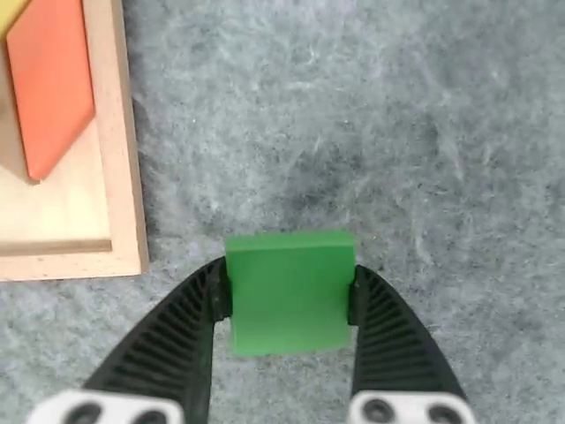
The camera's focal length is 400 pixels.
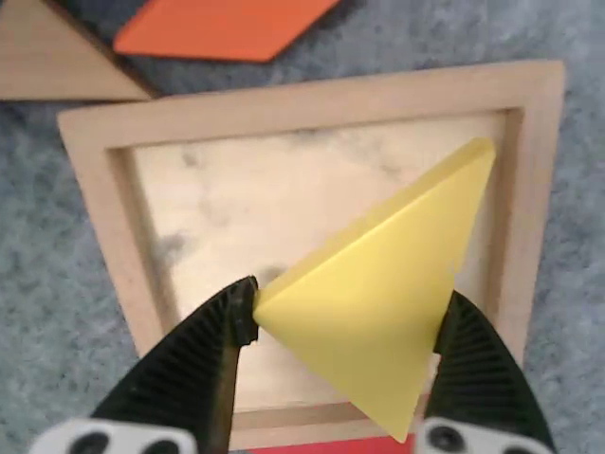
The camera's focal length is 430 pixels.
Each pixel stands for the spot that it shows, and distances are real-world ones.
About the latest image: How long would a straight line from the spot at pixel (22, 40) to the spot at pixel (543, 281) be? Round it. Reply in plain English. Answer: I'd say 18 cm.
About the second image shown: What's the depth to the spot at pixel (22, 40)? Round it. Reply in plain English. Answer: I'd estimate 11 cm.
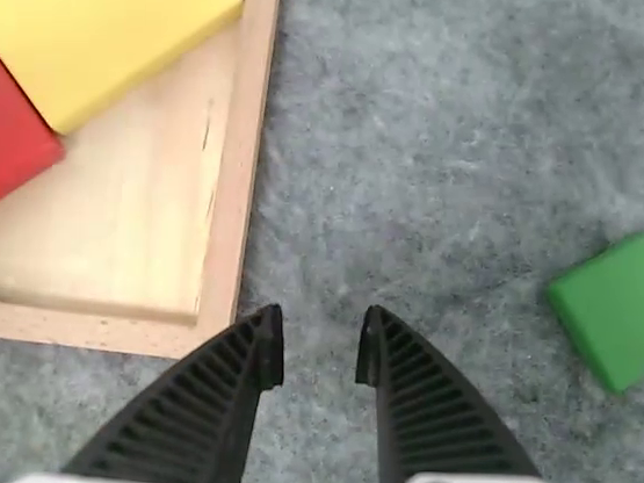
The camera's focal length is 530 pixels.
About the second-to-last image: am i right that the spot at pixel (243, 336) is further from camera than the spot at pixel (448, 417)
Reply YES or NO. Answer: YES.
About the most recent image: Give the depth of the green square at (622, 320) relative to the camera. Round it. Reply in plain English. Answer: The camera is 16 cm from the green square at (622, 320).
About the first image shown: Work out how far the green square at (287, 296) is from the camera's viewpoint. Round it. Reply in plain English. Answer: 13 cm.
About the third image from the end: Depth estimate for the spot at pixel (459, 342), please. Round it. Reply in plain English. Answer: 17 cm from the camera.
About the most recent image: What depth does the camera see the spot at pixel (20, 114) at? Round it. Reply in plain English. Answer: About 15 cm.
